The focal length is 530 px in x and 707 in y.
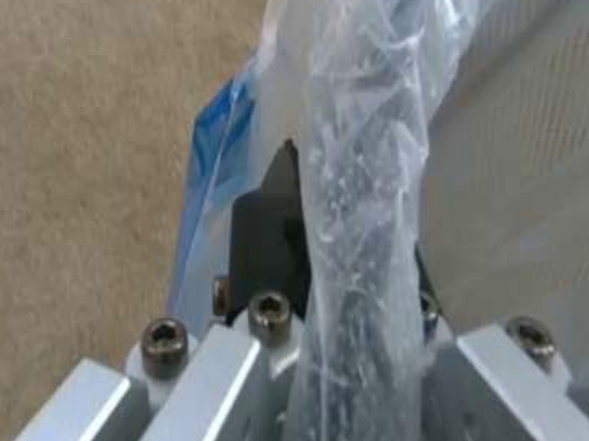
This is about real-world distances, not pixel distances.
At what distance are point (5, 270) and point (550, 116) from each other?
345mm

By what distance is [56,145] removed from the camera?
0.394 metres

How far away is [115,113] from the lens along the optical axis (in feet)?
1.363

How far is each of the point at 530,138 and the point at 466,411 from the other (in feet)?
0.534

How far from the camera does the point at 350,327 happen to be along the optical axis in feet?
0.317

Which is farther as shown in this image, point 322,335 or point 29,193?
point 29,193

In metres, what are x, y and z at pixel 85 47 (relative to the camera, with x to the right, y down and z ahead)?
(-0.173, -0.108, 0.421)

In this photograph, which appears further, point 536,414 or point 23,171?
point 23,171

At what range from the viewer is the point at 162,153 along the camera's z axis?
0.420 metres

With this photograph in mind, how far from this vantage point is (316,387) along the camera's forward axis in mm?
97

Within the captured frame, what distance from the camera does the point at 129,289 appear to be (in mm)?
386

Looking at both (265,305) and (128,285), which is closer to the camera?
(265,305)

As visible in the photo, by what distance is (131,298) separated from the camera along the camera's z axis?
1.261ft

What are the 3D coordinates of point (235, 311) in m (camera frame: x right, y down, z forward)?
(-0.012, 0.014, 0.109)

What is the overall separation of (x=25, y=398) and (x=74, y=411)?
1.038 feet

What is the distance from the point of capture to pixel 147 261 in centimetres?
39.5

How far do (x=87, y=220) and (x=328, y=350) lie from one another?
13.14 inches
